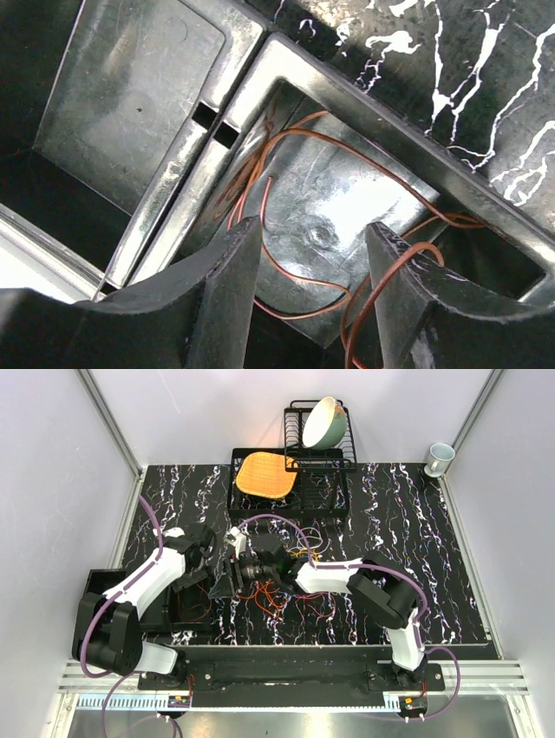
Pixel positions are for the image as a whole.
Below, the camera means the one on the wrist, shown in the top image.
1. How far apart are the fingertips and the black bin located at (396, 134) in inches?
Roughly 2.2 inches
